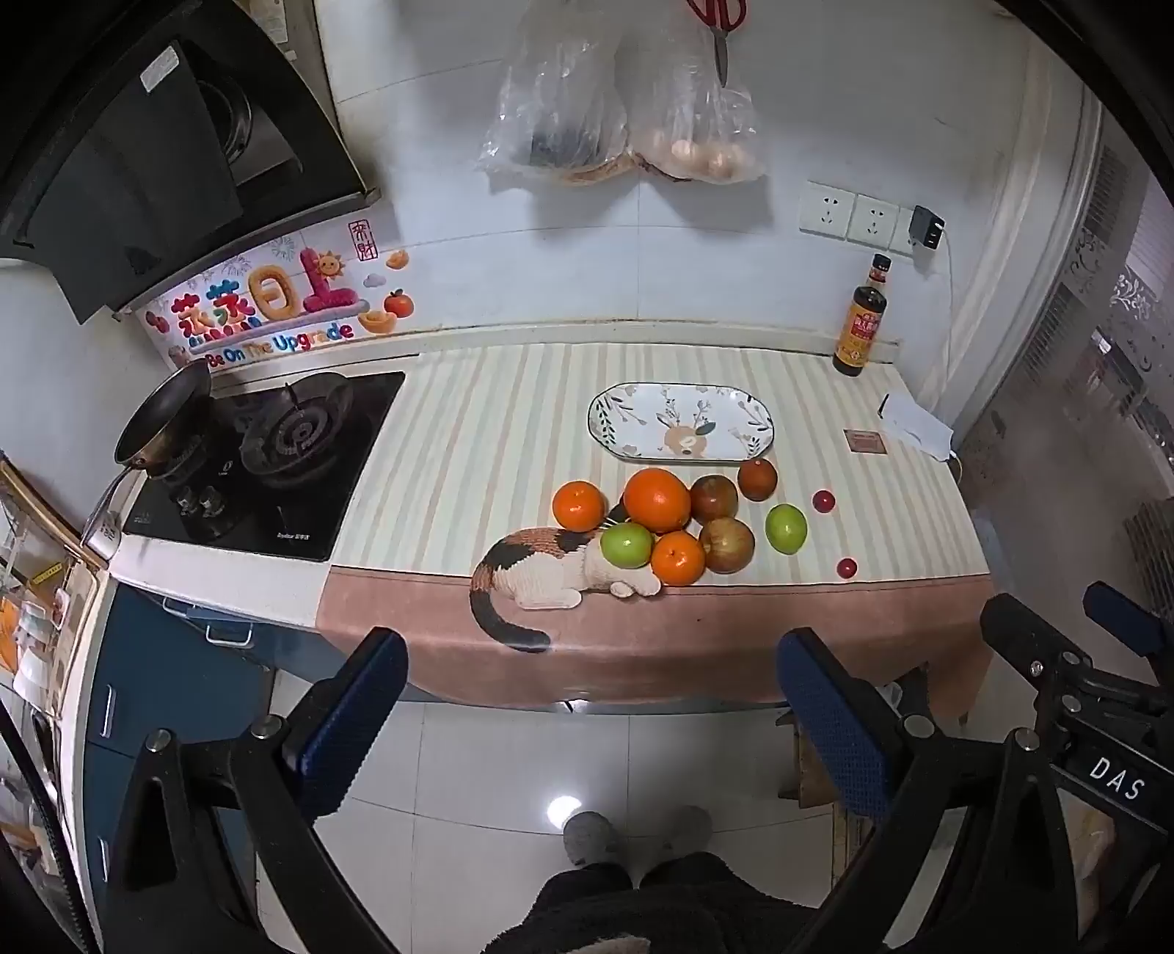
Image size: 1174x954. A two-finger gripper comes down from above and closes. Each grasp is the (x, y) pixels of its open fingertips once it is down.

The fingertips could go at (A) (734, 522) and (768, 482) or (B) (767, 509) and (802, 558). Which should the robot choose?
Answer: B

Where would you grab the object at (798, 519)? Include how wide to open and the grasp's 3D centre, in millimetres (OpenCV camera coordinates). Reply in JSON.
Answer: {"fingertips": [[758, 517], [808, 549]], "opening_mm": 79, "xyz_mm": [251, 45, 544]}

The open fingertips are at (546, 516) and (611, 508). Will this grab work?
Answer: Yes

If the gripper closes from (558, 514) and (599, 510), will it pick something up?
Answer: No

